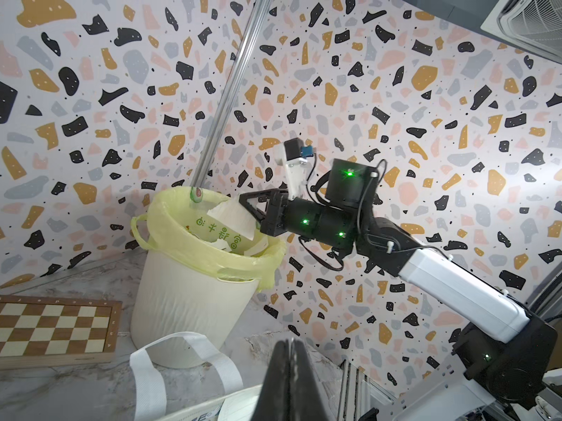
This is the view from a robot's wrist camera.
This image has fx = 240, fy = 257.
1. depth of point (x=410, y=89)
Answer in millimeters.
Around 632 mm
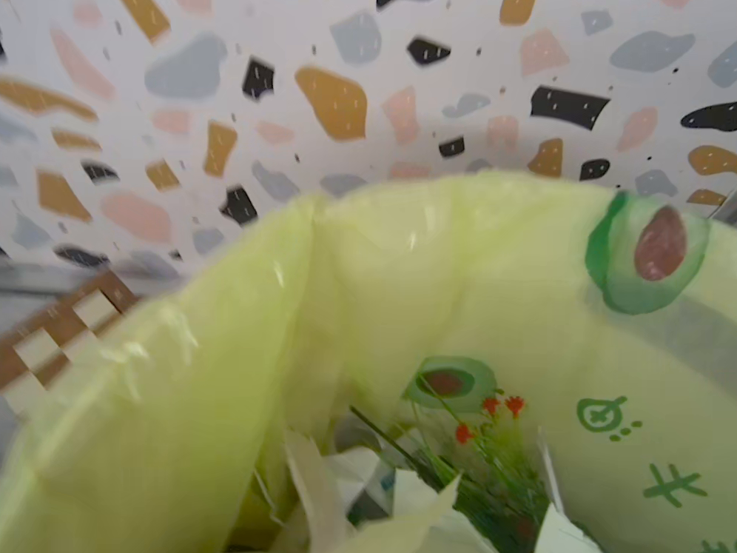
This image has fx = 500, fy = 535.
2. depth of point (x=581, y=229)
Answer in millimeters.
Around 164 mm
